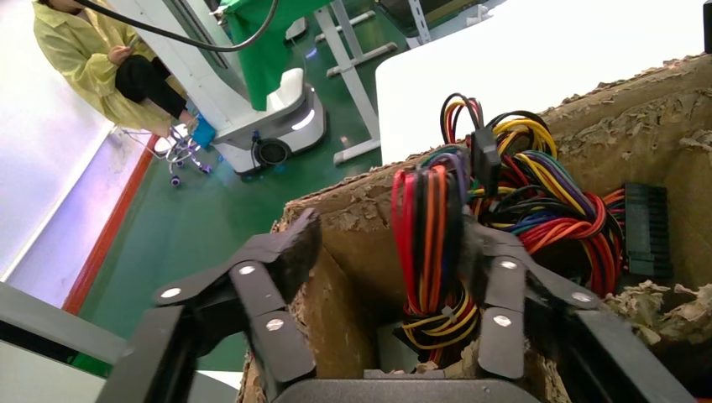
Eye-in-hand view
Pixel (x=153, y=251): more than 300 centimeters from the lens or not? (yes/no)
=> no
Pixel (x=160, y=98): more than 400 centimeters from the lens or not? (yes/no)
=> no
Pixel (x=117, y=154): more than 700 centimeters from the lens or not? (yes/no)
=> no
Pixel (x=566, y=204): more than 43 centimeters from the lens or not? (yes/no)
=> no
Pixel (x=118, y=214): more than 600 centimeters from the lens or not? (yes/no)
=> no
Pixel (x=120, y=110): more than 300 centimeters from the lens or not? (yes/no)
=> no
